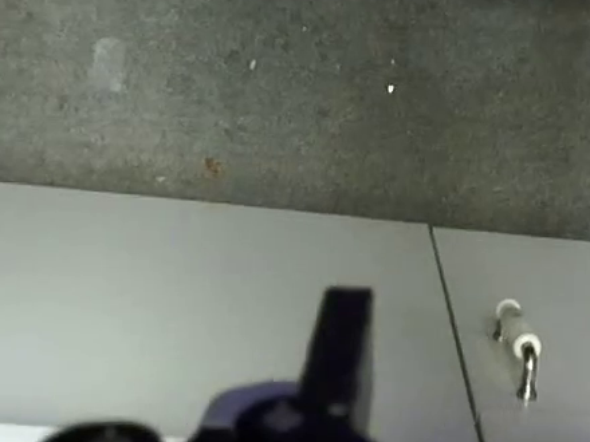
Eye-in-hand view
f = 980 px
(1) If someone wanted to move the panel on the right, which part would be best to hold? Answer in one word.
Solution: Handle
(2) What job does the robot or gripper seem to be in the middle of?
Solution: It may be getting ready to open a cabinet door or drawer, though the photo doesn't show this for certain.
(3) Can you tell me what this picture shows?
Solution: A blurry dark gripper is in front of pale grey panels with a white and metal fitting on the right, next to a speckled dark grey surface with a few small specks on it.
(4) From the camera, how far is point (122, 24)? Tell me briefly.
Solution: Maybe 1.25 m.
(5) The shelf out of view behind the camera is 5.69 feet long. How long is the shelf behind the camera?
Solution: The shelf behind the camera is 5.69 feet long.
